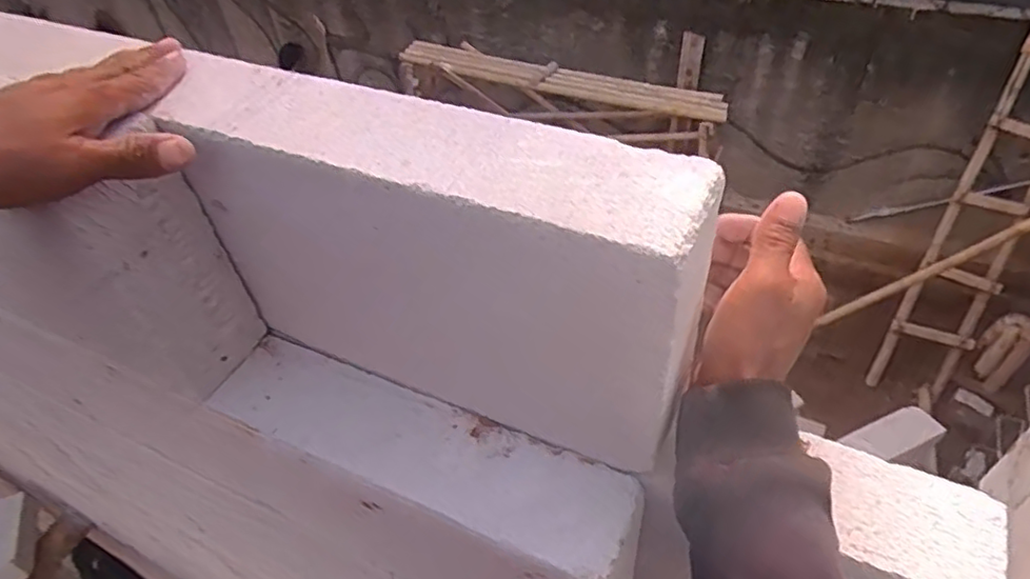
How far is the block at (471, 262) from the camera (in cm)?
41.7
